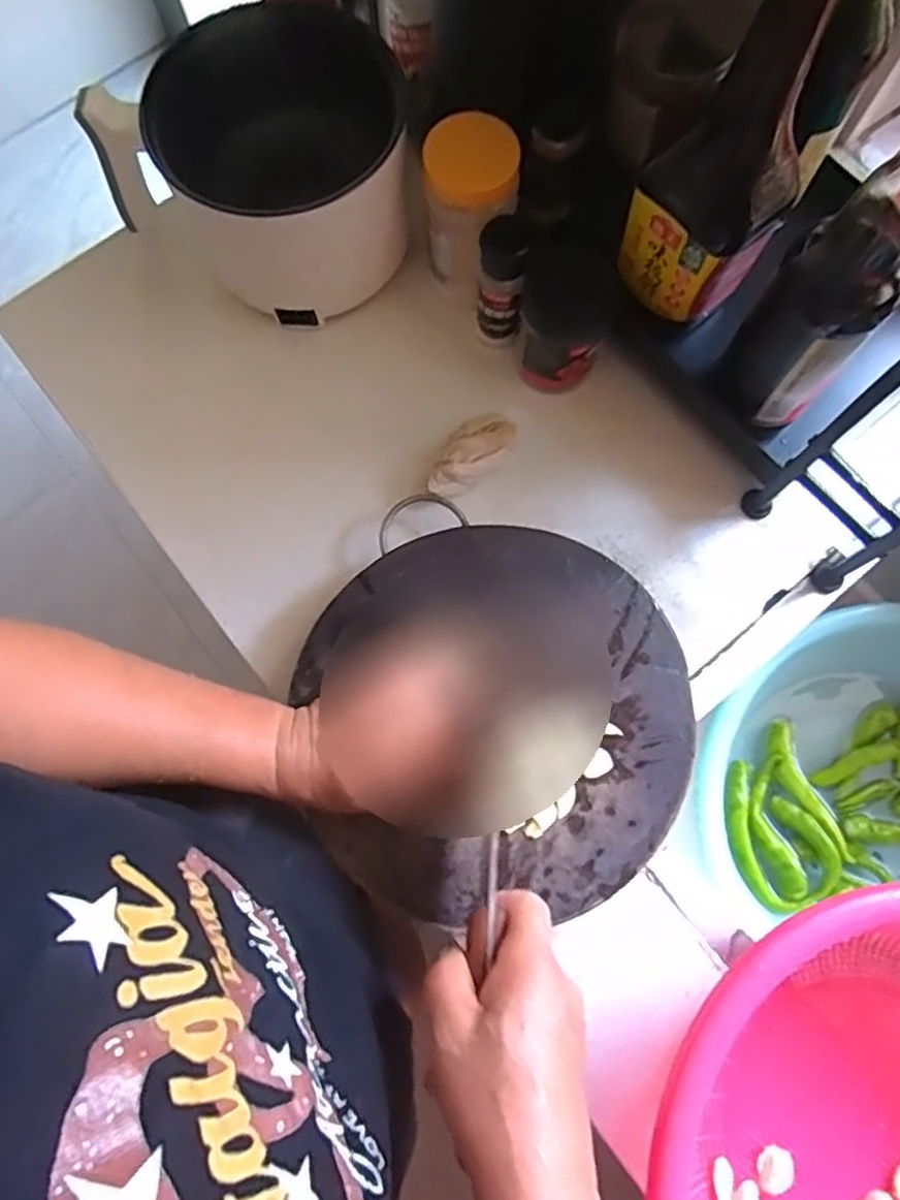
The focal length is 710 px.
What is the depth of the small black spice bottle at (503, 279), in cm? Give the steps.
Edge pixels: (506, 214), (501, 345)
Real size ≈ 9.6 cm
Size in pixels = sqrt((506 - 501)^2 + (345 - 214)^2) = 131 px
Distance from the camera = focal length * real size / size in pixels = 710 * 9.6 / 131 = 52.0 cm
